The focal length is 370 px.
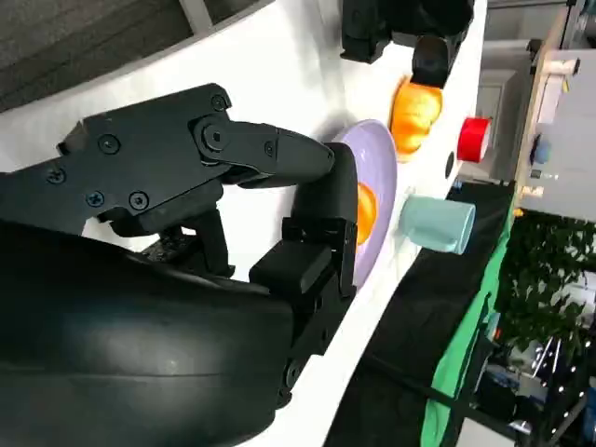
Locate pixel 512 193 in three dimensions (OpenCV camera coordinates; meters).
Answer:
(0.656, -0.104, 1.110)

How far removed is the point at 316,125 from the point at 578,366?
614.8 centimetres

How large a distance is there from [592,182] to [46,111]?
8.637 ft

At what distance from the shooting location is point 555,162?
211.2cm

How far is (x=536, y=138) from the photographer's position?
2079 mm

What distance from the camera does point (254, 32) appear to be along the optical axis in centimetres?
22.9

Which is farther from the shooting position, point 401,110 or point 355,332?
point 355,332

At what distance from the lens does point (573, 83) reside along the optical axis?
1868mm

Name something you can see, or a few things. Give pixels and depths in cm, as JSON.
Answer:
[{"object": "plate", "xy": [380, 154], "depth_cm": 40.9}]

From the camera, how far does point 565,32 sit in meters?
1.83

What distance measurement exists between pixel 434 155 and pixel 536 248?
377.6 centimetres

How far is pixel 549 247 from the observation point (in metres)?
3.69

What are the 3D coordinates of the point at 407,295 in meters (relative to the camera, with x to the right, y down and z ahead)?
(0.305, 0.192, 1.020)

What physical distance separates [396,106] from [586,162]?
220.7 cm

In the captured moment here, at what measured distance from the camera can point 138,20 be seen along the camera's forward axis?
0.99 metres

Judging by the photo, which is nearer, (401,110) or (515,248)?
(401,110)

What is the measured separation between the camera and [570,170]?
2091 millimetres

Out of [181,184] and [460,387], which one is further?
[460,387]
